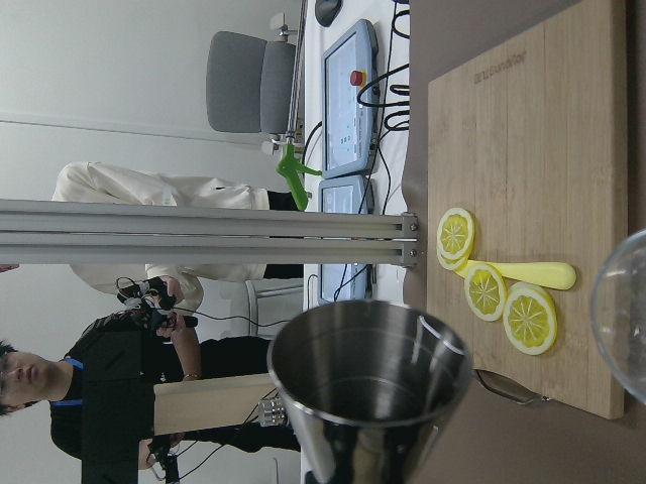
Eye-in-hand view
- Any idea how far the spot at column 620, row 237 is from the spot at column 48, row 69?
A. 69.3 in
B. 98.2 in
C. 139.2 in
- B
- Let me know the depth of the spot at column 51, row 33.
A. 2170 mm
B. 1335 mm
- A
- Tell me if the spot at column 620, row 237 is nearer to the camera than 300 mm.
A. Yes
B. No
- B
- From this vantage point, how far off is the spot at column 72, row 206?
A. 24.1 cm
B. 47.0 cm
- B
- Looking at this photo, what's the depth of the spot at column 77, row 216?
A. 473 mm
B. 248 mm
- A
